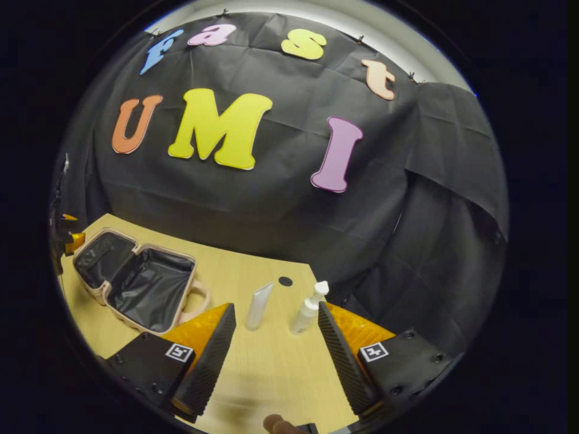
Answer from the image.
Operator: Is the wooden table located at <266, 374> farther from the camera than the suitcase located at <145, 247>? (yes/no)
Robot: No
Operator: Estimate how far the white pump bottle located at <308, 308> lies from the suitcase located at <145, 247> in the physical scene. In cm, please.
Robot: 57
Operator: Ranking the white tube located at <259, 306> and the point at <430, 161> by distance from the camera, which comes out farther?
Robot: point at <430, 161>
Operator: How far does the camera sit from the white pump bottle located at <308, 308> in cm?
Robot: 43
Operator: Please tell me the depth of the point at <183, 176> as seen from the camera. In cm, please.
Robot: 70
